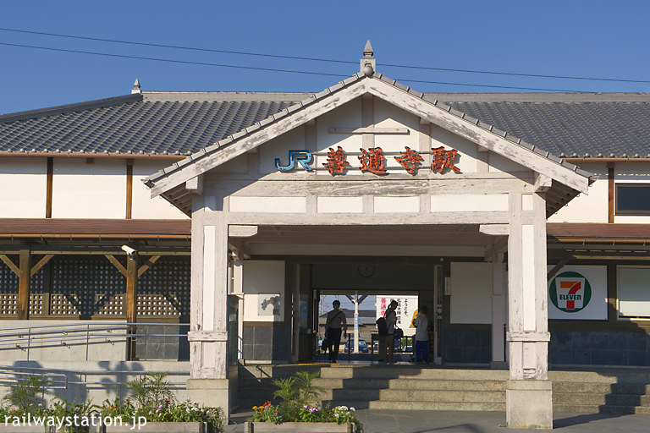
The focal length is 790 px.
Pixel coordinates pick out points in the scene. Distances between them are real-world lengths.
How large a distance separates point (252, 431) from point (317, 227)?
5215 millimetres

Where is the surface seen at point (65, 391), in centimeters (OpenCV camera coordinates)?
(-525, 354, 1605)

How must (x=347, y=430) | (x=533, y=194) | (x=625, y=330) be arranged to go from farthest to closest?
1. (x=625, y=330)
2. (x=533, y=194)
3. (x=347, y=430)

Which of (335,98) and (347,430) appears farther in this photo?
(335,98)

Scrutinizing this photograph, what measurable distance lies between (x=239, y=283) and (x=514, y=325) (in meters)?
7.36

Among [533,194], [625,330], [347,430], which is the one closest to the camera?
[347,430]

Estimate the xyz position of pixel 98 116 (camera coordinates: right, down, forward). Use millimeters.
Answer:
(-6983, -3093, 24469)

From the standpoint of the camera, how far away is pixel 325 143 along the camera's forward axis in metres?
13.8

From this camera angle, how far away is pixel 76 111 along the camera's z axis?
2495cm

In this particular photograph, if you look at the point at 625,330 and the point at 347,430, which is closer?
the point at 347,430

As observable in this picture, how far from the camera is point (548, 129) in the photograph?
899 inches

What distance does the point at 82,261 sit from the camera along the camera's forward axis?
1959 centimetres

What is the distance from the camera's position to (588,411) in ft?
50.9

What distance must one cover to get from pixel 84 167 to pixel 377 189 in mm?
9721

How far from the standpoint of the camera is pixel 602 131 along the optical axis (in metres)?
22.2

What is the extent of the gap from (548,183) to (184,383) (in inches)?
309

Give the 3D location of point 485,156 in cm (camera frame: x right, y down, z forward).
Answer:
(274, -103, 1355)

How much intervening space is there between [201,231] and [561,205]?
21.2 feet

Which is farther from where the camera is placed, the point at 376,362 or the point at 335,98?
the point at 376,362

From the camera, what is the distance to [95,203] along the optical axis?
2002 centimetres

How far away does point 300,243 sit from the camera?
18781 mm

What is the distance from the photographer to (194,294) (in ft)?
44.6

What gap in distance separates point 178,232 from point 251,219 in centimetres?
460
